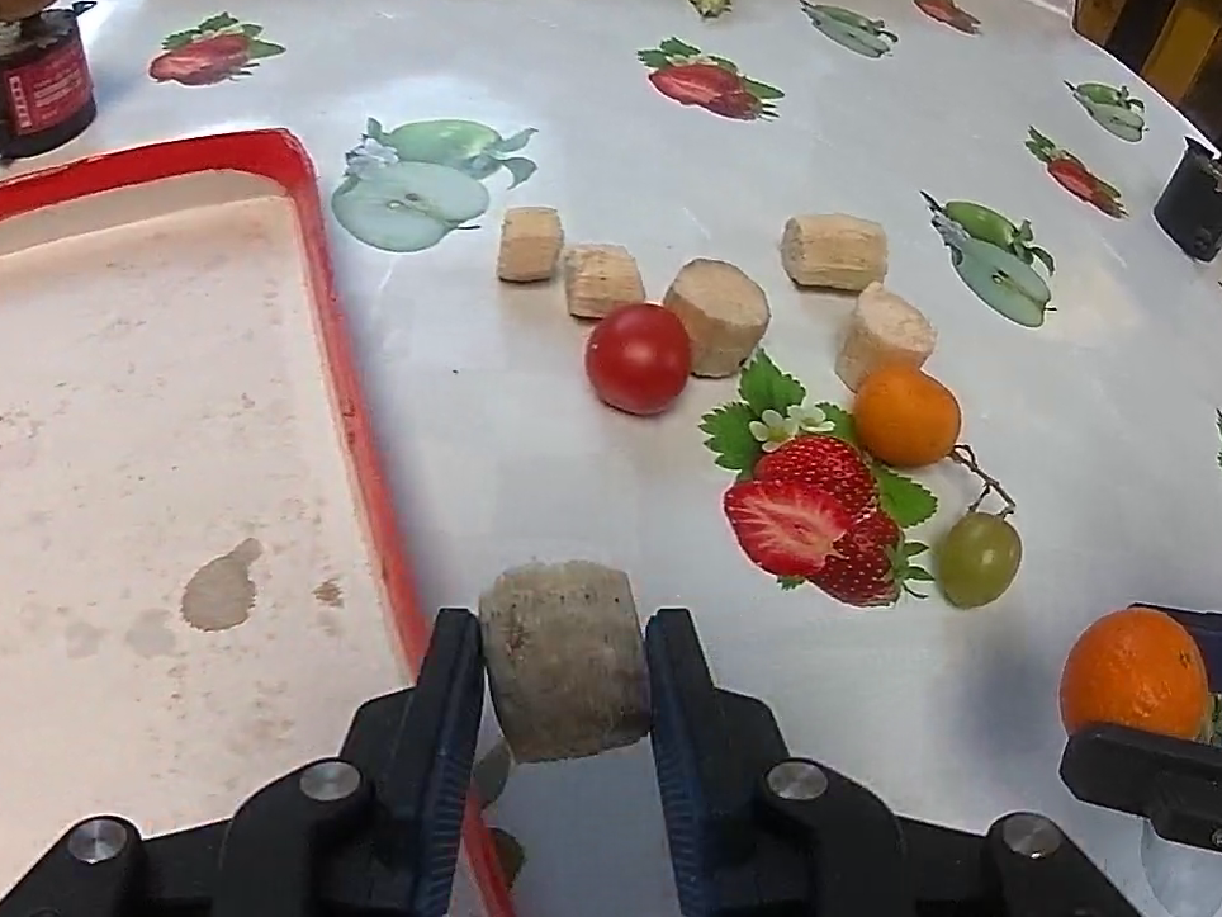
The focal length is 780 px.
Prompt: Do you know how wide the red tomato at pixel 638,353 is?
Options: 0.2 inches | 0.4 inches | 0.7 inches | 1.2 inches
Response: 1.2 inches

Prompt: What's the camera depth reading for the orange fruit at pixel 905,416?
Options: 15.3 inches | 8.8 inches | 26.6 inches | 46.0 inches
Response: 8.8 inches

